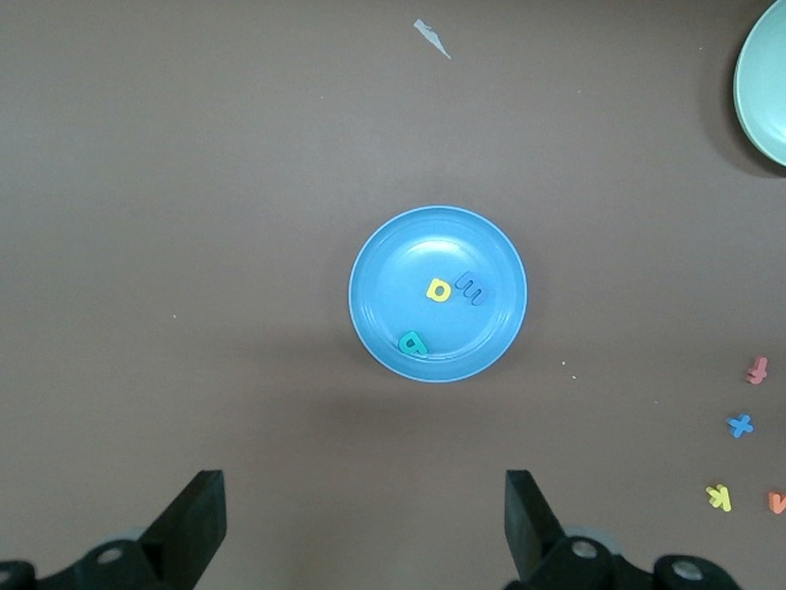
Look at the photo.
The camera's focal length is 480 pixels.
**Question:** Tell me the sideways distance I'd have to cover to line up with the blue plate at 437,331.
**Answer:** 5.7 cm right.

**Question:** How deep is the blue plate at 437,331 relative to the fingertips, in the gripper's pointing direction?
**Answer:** 38.9 cm.

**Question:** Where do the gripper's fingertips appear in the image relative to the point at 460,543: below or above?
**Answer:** Above.

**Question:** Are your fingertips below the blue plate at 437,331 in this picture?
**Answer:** Yes.

